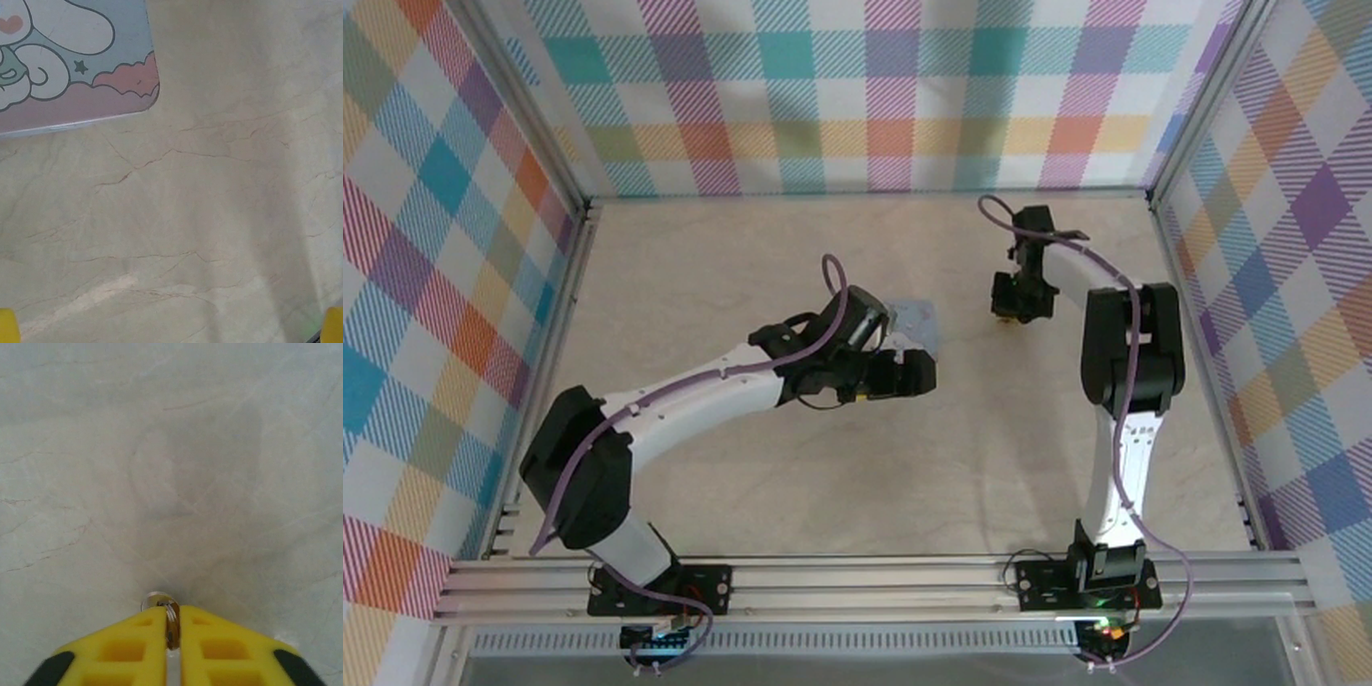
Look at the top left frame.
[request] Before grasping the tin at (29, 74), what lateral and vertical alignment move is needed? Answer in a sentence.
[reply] Translate 5.3 cm left and 6.1 cm up.
